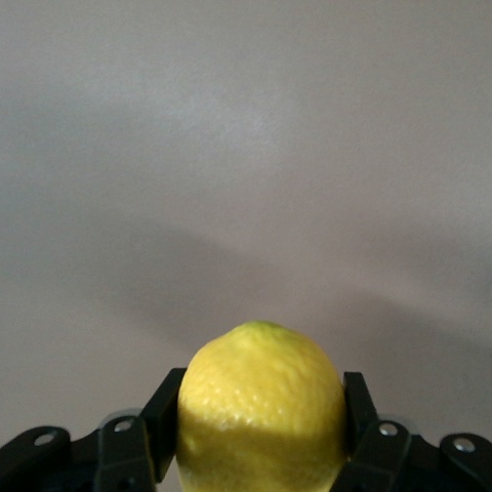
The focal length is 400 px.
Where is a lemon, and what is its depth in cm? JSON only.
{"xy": [261, 397], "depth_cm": 12.0}
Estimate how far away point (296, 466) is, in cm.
11.7
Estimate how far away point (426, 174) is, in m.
0.259
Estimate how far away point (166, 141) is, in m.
0.278
